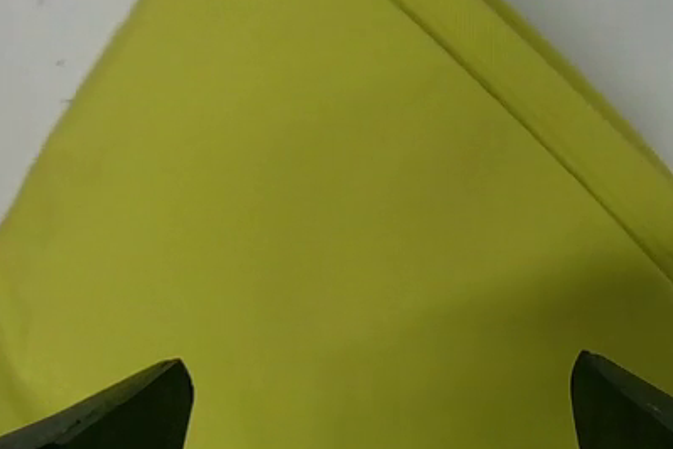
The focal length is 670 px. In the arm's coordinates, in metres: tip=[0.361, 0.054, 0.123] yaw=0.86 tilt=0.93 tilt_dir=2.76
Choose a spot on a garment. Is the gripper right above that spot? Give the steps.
Garment: at (326, 184)
Spot straight below the gripper: (465, 345)
Gap right in the picture ≈ -0.046 m
Gap up in the picture ≈ 0.052 m
Picture right, in the arm's axes = (cos(yaw), sin(yaw)) = (cos(0.86), sin(0.86)) = (0.652, 0.758)
Picture up, in the arm's axes = (-sin(yaw), cos(yaw)) = (-0.758, 0.652)
Move = gap right × picture right + gap up × picture up = -0.046 × (0.652, 0.758) + 0.052 × (-0.758, 0.652) = (-0.069, -0.001) m
Target = tip + move = (0.361, 0.054) + (-0.069, -0.001) = (0.292, 0.053) m
Distance to move = √((-0.069)² + (-0.001)²) = 0.069 m
Lined up (within 0.02 m)? 0.069 ≥ 0.02, so no
